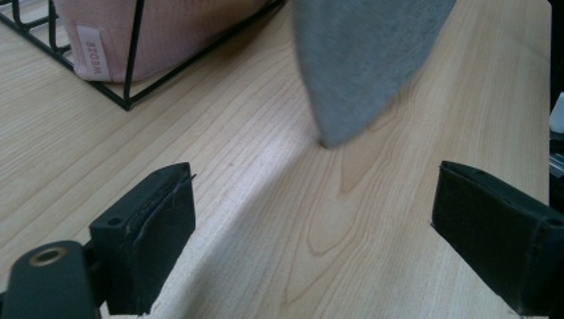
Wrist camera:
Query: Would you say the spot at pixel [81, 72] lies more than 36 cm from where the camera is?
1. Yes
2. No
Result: 2
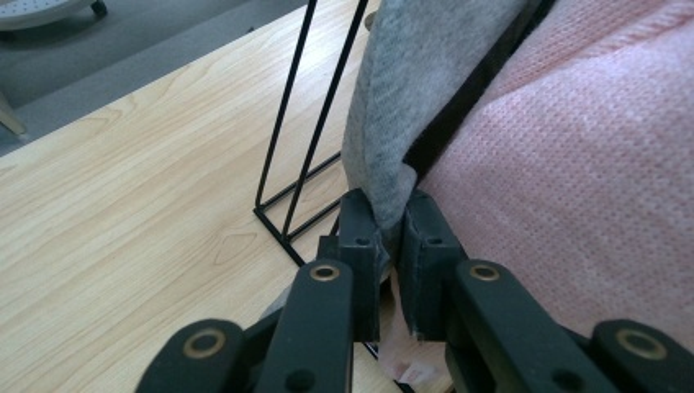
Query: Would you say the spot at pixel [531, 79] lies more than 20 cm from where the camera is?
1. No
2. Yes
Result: 1
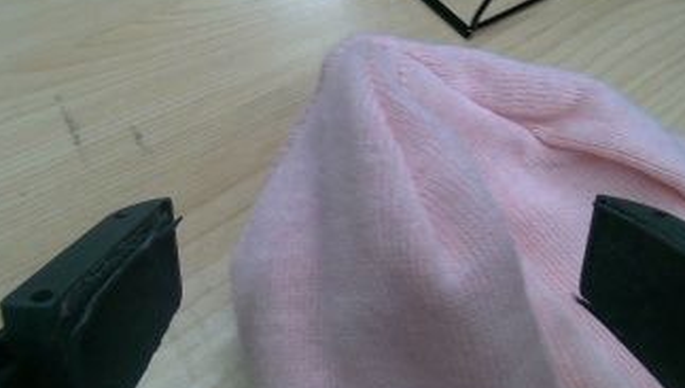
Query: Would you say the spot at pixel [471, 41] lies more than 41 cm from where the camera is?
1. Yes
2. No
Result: 2
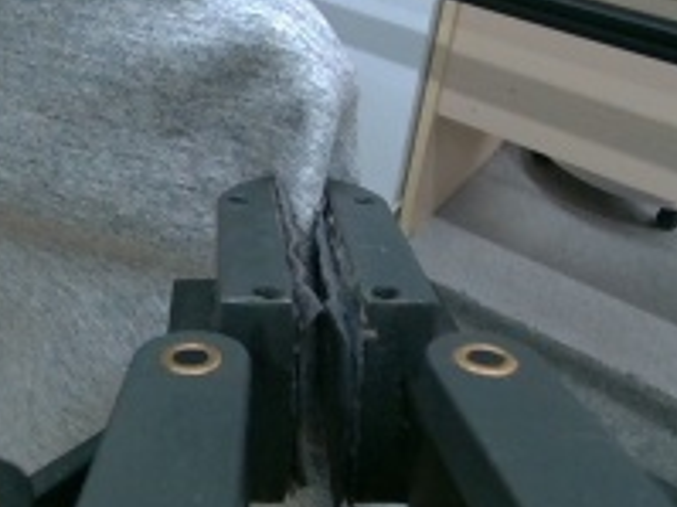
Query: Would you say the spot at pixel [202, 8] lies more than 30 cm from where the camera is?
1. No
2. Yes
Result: 1
